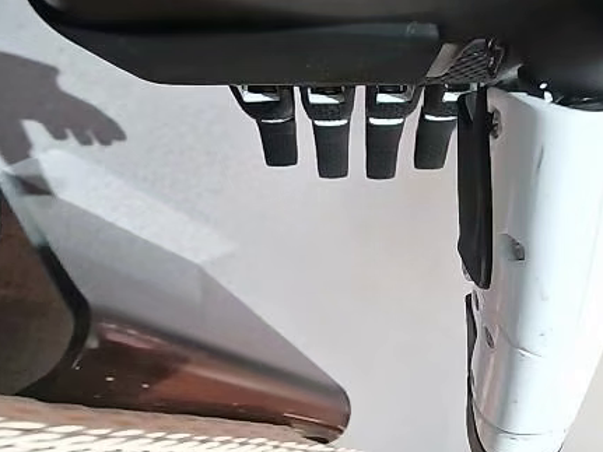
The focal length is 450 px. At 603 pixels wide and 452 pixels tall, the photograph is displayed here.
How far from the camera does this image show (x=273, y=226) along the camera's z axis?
0.79 metres

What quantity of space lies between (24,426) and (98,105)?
1.505ft

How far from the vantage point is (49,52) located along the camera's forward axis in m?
0.54

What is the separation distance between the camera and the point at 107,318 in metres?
0.29

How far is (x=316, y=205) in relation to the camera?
33.27 inches

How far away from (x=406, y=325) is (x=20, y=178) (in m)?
0.84

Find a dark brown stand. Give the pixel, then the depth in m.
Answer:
(185,360), 0.324 m

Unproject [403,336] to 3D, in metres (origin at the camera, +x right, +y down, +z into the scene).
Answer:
(0.248, 0.268, 1.094)

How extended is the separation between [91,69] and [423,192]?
724 mm

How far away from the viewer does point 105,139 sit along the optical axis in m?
0.60

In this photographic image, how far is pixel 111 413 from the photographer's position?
0.912 ft

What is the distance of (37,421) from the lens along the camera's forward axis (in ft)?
0.71

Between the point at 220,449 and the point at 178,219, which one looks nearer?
the point at 220,449

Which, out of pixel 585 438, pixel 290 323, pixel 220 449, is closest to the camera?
pixel 220 449

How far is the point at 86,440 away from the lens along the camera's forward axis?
222 millimetres

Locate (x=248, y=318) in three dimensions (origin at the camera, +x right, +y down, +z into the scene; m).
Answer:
(-0.057, 0.101, 0.520)

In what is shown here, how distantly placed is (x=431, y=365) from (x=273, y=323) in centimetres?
58.2

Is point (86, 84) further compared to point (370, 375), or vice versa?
point (370, 375)
